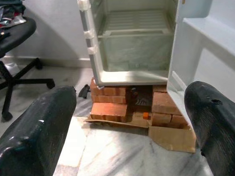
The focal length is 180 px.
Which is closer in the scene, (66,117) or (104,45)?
(66,117)

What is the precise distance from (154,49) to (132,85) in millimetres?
246

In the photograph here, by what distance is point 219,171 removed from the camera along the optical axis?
7.0 cm

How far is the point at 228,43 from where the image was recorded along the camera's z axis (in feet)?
1.388

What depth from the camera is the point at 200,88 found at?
8.9cm

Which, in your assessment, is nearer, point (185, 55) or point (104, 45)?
point (185, 55)

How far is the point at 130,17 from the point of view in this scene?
901 mm

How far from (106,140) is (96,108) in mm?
192

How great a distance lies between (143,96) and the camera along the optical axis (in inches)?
43.89

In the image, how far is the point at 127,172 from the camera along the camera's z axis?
31.57 inches

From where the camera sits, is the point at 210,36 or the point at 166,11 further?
the point at 166,11

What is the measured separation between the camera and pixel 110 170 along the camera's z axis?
2.666ft

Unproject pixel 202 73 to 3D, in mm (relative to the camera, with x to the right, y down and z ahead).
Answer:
(291, -49, 588)

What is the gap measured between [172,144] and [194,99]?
0.850m

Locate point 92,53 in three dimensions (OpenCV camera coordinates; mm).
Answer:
(-116, -160, 794)

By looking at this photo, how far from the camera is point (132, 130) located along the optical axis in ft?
3.127

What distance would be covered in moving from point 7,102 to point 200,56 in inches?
44.59
